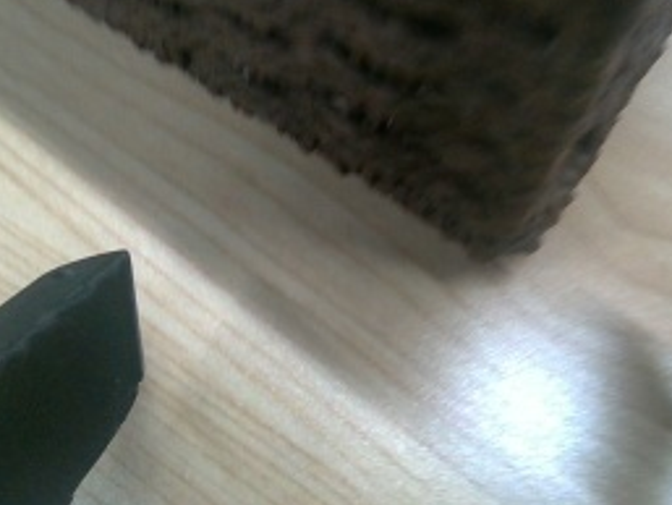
Looking at this photo, what's the depth of the spot at pixel (555,181) in centimeters? Roughly is fine.
8 cm
I want to know how far the spot at pixel (207,262) is from the camera. Answer in centimeters. Roughly is fine.
12 cm
Straight-line distance, the spot at pixel (291,480) to the spot at pixel (103,425) in centimeters? Roughly is fine.
4 cm
Depth to the spot at pixel (118,472), please. Answer in centimeters. Roughly is fine.
10 cm
Guess how far the spot at pixel (367,255) is from the lens. Answer in centimeters. Roughly is fine.
11 cm
Give me the range from the camera to the spot at pixel (291,480). Answer in centimeters. Roughly is fine.
10 cm
Guess how far the spot at pixel (299,325) is from the lens. Answer in centimeters. Roughly is fine.
11 cm
